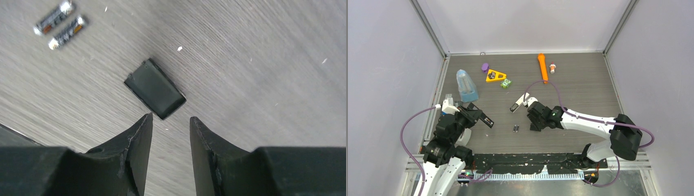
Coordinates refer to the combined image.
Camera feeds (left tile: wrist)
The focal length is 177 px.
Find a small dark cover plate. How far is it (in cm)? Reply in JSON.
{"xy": [155, 88], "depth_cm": 19.8}
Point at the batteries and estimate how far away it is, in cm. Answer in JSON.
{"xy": [66, 33], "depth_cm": 17.0}
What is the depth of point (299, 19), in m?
0.188
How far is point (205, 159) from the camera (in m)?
0.073
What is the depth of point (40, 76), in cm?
18.2
